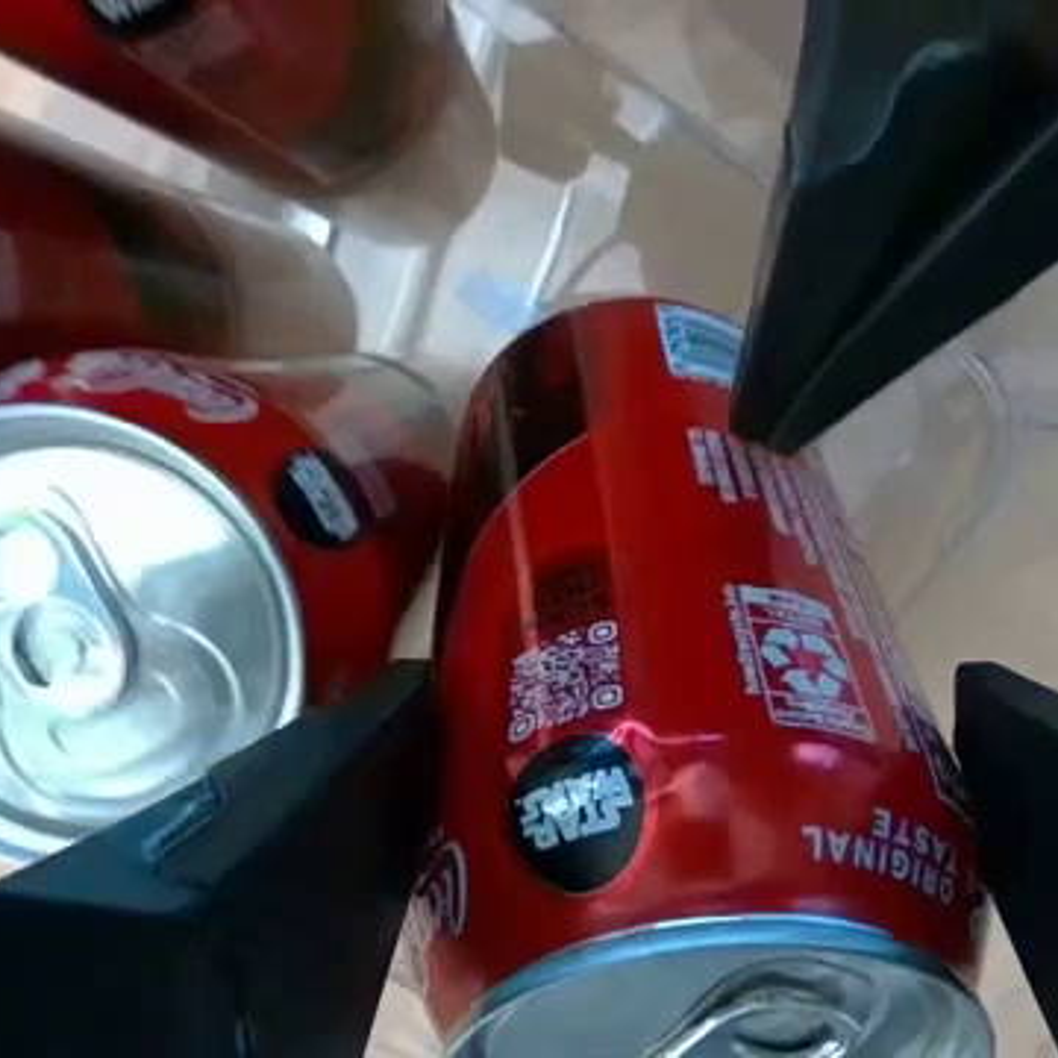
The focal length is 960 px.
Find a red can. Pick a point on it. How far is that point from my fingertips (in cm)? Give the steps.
Where the fingertips would meet: at (661, 705), depth ≈ 11.0 cm
Red can: at (697, 692), depth ≈ 8.2 cm
Forward = object depth - fingertip depth = 8.2 - 11.0 = -2.8 cm
Right of the fingertips ≈ 0.1 cm
Down from the fingertips ≈ -0.6 cm
Distance = sqrt(forward^2 + right^2 + down^2) = sqrt((-2.8)^2 + 0.1^2 + (-0.6)^2) = 2.9 cm
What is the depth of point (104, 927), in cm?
4.7
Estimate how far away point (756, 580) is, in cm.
9.3
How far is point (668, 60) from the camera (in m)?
0.206
